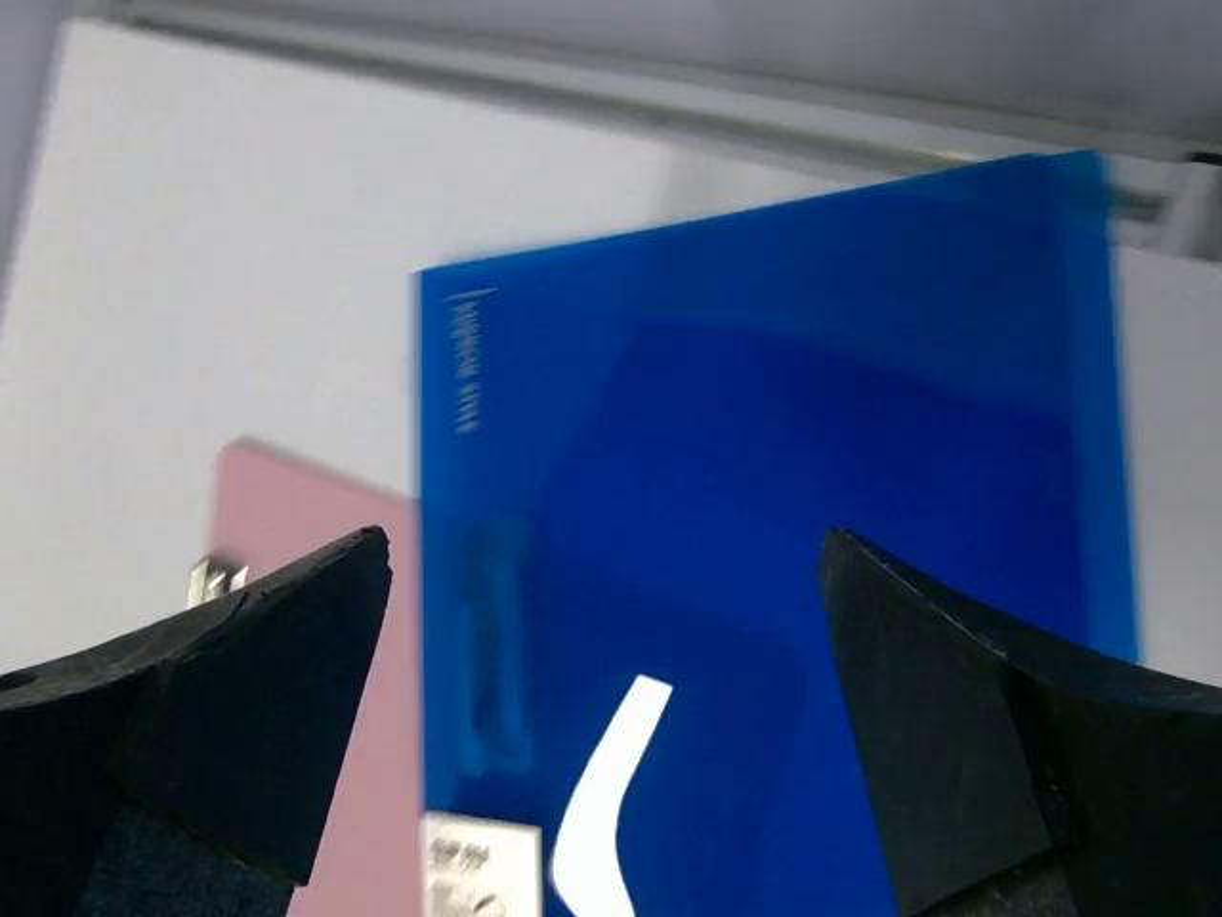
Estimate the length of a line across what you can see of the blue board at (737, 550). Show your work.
True size ≈ 24.3 cm
Endpoints: (423, 571), (1132, 525)
Size in the image = √((1132 − 423)² + (571 − 525)²) = 710 px
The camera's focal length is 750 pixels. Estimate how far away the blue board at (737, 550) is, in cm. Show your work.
Distance = focal length × true size / size in the image = 750 × 24.3 / 710 = 25.7 cm
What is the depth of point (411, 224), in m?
0.318
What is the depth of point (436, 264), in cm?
31.2
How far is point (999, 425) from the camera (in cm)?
21.8
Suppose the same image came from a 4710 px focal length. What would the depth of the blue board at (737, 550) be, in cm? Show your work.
Distance = focal length × true size / size in the image = 4710 × 24.3 / 710 = 161.2 cm
